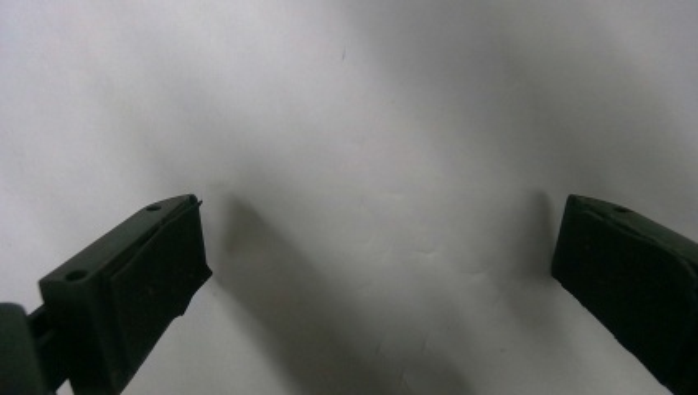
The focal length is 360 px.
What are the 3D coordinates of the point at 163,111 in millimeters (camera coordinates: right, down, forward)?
(-53, -25, 103)

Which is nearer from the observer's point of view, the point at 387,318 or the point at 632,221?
the point at 632,221

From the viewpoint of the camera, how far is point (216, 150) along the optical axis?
10.4 cm

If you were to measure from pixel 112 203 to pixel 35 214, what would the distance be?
0.024 metres

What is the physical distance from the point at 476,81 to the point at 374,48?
3.0 cm

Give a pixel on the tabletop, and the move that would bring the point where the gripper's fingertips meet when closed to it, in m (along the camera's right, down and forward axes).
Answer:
(371, 124), offset (-0.002, -0.027, -0.011)

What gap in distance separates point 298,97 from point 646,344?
0.313 ft

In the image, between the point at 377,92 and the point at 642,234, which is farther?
the point at 377,92

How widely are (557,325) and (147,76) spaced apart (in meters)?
0.139

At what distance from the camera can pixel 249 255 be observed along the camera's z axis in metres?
0.106

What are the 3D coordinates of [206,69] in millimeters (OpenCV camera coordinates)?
(-40, -36, 102)

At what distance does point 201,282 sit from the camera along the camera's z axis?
0.093 metres

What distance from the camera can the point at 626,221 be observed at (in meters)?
0.071

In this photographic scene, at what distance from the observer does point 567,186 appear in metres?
0.100

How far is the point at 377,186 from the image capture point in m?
0.103

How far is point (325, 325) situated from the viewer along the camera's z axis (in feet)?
0.351

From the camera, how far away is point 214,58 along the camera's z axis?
0.101 meters
